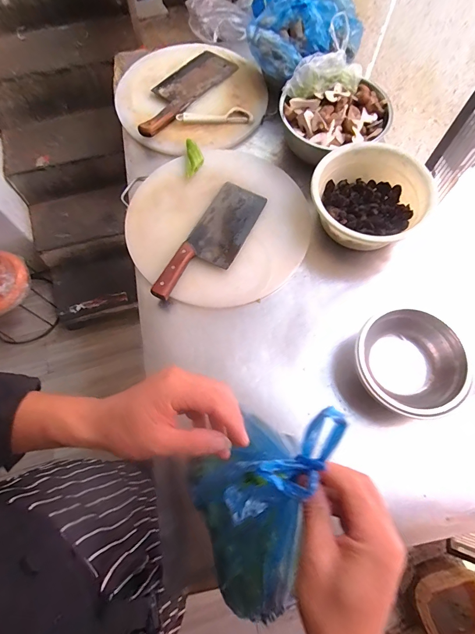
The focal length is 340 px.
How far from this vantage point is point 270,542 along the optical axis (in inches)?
13.56

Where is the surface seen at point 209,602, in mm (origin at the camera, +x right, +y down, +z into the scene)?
(-99, 1001, 1186)

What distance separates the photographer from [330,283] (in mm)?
655

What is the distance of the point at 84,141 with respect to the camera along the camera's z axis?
149.7 centimetres

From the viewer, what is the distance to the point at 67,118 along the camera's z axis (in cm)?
141.4

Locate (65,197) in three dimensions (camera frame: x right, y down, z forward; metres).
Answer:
(-0.761, -0.529, 1.497)

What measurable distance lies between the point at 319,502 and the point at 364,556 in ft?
0.166

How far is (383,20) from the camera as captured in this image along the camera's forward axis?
95.7 centimetres

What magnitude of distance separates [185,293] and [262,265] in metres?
0.155

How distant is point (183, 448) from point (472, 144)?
864 mm

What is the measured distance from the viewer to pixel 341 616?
9.24 inches

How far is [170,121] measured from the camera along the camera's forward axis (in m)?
0.770

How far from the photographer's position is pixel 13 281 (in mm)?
1300

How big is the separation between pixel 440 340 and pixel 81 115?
5.196 feet

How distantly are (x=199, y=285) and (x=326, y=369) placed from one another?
0.901ft

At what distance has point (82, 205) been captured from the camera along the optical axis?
141.6 centimetres

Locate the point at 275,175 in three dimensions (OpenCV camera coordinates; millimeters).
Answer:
(85, -316, 755)

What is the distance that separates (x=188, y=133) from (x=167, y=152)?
67mm

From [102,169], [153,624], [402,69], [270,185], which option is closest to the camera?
[153,624]

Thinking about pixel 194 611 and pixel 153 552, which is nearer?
pixel 153 552

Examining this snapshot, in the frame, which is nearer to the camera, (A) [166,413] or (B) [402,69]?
(A) [166,413]

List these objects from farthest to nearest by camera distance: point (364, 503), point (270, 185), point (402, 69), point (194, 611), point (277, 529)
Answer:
1. point (194, 611)
2. point (402, 69)
3. point (270, 185)
4. point (277, 529)
5. point (364, 503)
